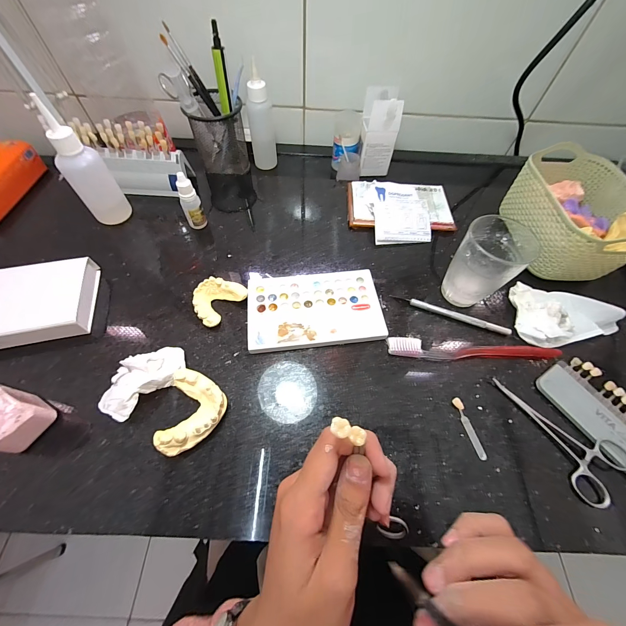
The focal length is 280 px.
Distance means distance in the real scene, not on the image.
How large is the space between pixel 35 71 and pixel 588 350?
77.0 centimetres

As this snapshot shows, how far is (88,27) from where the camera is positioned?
34.0cm

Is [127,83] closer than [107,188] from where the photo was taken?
No

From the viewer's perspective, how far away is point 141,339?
1.008ft

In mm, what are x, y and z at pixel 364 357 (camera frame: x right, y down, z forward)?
(57, 49, 306)

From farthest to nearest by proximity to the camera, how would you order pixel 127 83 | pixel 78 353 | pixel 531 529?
pixel 127 83, pixel 78 353, pixel 531 529

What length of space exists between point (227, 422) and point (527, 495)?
278 mm

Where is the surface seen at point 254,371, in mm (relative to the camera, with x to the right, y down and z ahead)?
(-62, 62, 294)

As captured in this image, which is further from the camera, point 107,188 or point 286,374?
point 107,188

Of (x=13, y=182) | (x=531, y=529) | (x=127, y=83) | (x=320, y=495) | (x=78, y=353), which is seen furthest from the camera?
(x=13, y=182)

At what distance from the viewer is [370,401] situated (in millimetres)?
284

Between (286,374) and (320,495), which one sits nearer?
(320,495)

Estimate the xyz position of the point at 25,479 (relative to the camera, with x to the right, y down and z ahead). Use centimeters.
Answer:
(-24.9, 14.4, 24.1)

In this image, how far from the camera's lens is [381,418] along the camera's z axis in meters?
0.275

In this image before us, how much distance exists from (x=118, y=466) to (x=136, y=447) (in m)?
0.019

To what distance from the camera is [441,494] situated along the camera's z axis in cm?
24.4

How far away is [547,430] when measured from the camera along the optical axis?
0.271m

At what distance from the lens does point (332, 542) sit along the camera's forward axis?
0.147 m

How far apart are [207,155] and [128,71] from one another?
0.138m

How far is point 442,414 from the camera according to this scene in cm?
27.9

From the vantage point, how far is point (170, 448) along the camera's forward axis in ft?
0.776

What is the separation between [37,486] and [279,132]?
23.60 inches

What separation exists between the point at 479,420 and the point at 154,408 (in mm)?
322
